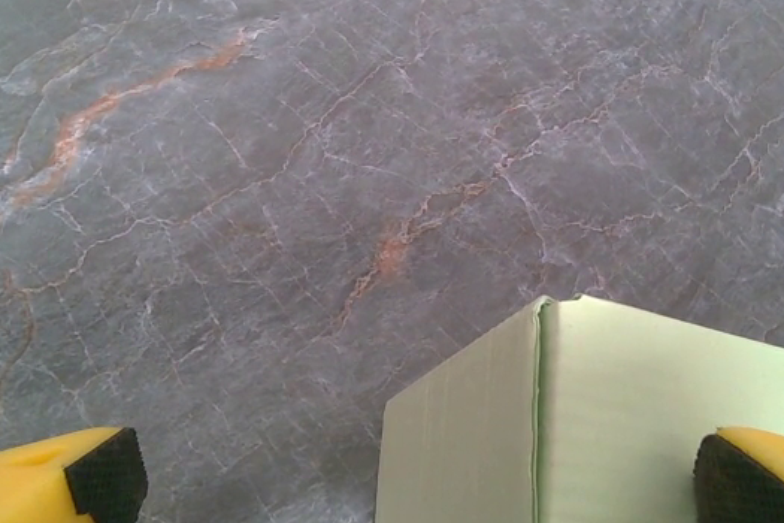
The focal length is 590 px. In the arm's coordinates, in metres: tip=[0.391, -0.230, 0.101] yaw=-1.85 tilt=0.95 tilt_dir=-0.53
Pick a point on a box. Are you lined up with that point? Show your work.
Box: pixel (613, 456)
Going straight down, the gripper lands at: (321, 490)
Offset right in the picture ≈ 0.029 m
Offset up in the picture ≈ 0.000 m
Picture right, in the arm's axes = (cos(yaw), sin(yaw)) = (cos(-1.85), sin(-1.85)) = (-0.276, -0.961)
Picture up, in the arm's axes = (-sin(yaw), cos(yaw)) = (0.961, -0.276)
Move = offset right × picture right + offset up × picture up = 0.029 × (-0.276, -0.961) + 0.000 × (0.961, -0.276) = (-0.008, -0.028) m
Goal = tip + move = (0.391, -0.230) + (-0.008, -0.028) = (0.383, -0.258) m
Length of the move = √((-0.008)² + (-0.028)²) = 0.029 m
Lined up (within 0.02 m)? 0.029 ≥ 0.02, so no
